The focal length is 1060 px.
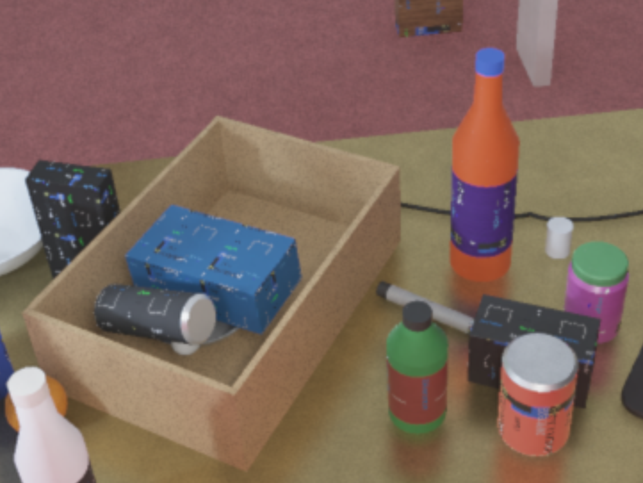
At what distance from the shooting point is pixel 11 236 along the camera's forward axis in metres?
1.402

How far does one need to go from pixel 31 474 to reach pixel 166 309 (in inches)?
8.97

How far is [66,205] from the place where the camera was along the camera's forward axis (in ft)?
4.080

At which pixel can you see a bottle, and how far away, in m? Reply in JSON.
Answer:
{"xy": [417, 371], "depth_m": 1.074}

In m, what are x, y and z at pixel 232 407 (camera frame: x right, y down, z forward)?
(-0.085, 0.158, 1.053)

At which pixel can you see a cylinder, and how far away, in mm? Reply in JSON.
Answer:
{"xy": [558, 237], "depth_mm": 1295}

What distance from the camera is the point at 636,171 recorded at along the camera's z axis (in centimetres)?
143.1

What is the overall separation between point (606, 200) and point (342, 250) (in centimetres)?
41.3

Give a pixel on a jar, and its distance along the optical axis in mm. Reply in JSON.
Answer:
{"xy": [599, 286], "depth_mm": 1150}

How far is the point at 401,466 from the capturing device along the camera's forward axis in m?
1.112

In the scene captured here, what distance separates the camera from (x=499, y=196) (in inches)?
47.57

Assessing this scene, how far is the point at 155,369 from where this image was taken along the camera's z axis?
1.079 meters

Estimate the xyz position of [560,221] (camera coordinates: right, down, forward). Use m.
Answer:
(0.294, -0.024, 1.305)

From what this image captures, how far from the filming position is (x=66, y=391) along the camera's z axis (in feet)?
3.934

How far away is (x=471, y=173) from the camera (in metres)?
1.190
